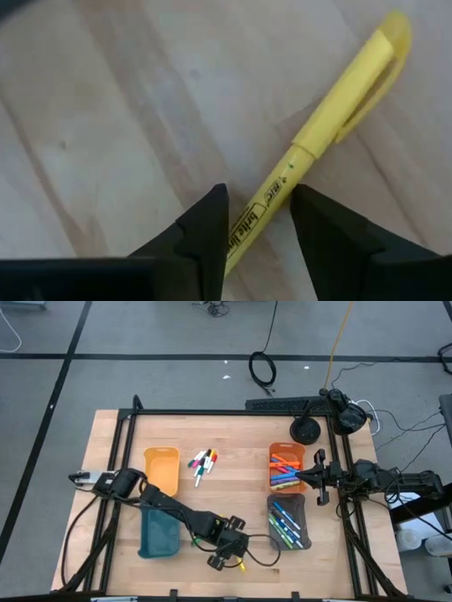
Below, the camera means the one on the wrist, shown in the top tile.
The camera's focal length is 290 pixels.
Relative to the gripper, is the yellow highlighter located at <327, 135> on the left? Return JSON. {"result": false}
